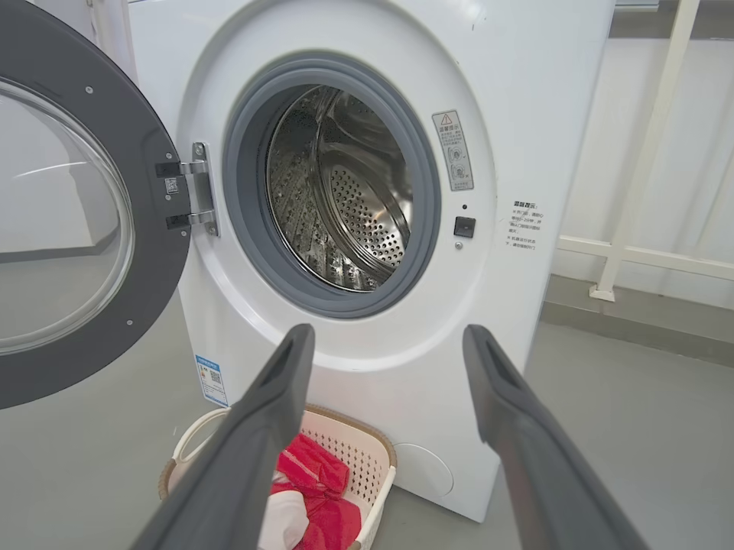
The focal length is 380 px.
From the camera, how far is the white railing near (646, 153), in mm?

About 1029 mm.

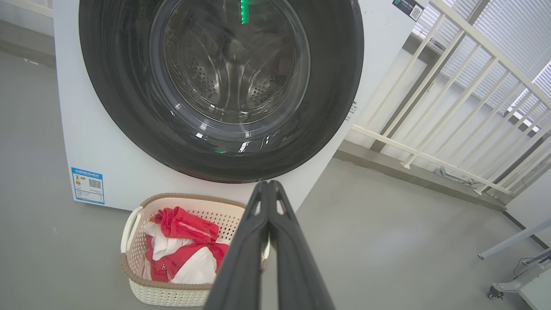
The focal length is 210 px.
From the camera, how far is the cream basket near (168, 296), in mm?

About 394 mm.

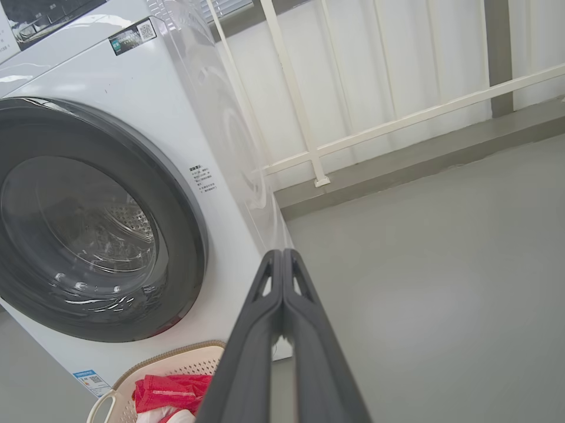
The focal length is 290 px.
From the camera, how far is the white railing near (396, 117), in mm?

About 1376 mm.

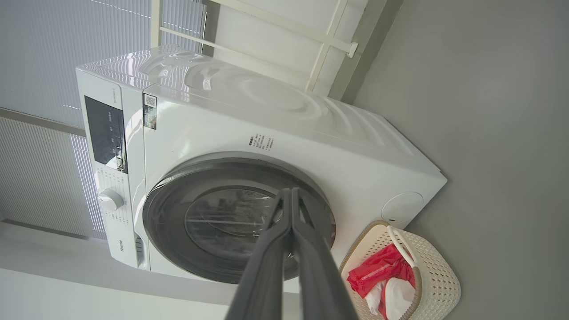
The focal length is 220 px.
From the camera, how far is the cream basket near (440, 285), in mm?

About 415 mm.

